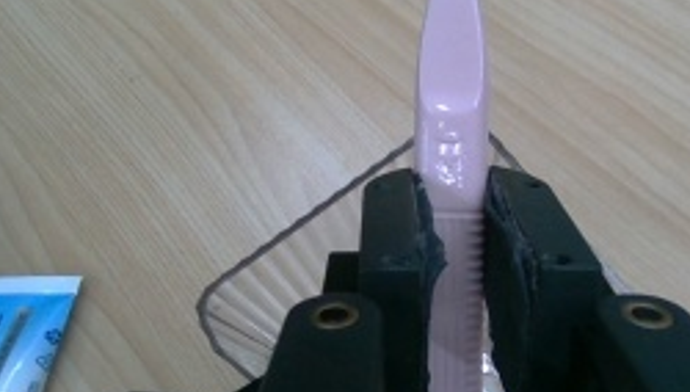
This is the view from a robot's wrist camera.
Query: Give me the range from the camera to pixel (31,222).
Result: Around 30.9 centimeters.
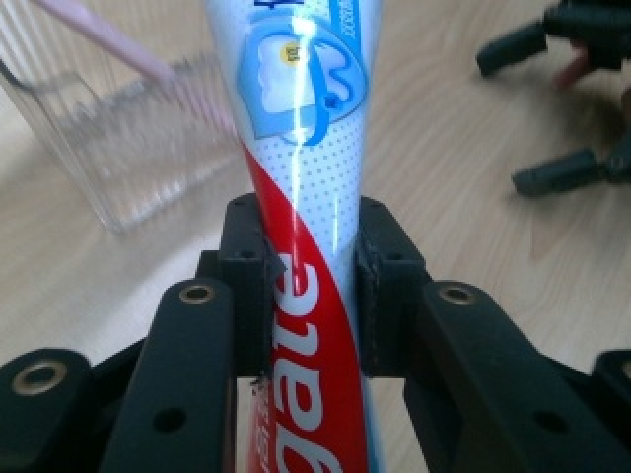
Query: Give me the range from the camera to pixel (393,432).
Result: Around 19.6 centimeters.
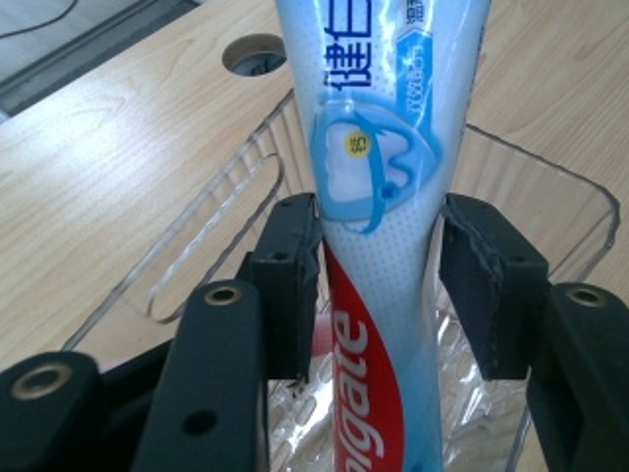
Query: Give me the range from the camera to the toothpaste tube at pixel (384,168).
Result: Around 8.4 centimeters.
